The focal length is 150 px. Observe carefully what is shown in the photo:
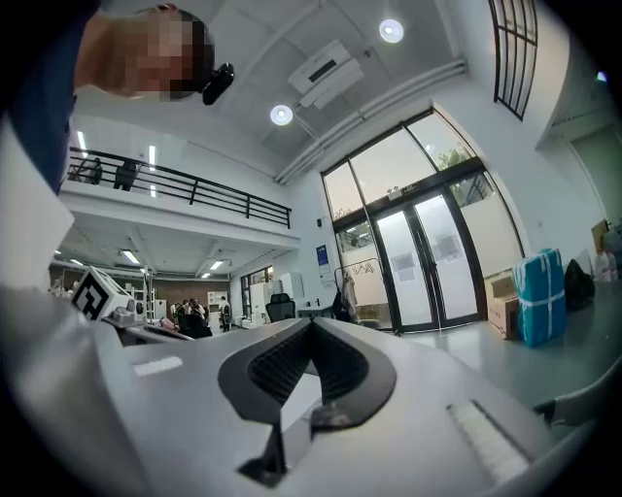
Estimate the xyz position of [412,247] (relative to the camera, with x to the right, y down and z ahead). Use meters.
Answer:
(1.763, 0.005, 2.338)

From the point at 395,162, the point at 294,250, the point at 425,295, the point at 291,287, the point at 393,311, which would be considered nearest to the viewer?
the point at 425,295

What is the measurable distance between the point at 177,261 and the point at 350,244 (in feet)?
18.380

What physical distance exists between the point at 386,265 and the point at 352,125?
3.249 m

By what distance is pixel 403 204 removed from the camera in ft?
8.093

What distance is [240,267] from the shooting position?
547.5 centimetres

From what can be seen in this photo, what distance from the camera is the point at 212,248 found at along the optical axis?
333.9 centimetres

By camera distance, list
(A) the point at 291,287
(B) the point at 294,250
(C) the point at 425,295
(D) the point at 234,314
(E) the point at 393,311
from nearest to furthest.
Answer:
(C) the point at 425,295 < (E) the point at 393,311 < (A) the point at 291,287 < (B) the point at 294,250 < (D) the point at 234,314

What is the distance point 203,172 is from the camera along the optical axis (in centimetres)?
267.6

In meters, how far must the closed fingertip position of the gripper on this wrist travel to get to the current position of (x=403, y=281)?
2.851

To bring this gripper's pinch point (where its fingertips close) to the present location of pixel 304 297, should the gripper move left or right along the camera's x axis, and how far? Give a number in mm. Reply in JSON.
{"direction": "left", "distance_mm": 218}

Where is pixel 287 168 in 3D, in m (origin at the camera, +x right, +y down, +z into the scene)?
(-0.777, -2.297, 3.966)

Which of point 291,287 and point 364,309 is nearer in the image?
point 364,309

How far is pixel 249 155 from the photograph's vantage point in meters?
3.684

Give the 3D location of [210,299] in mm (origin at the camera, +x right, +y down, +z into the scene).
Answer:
(-4343, 2222, 5240)

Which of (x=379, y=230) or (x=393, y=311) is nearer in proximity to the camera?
(x=393, y=311)

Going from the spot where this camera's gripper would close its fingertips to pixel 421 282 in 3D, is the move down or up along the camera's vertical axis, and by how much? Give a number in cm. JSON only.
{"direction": "down", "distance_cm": 57.3}

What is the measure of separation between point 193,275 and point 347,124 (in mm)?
7772

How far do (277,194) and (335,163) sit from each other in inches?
75.41

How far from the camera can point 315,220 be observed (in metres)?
3.623

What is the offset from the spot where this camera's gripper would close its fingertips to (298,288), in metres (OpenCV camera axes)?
(-0.364, 0.996, 3.458)

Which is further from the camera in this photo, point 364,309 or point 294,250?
point 294,250

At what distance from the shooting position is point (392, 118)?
245.6 cm

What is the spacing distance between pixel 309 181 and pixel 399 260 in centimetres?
312.3

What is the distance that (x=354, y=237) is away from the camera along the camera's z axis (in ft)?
10.417

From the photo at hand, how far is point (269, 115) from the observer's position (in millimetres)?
3024

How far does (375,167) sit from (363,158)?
45.9cm
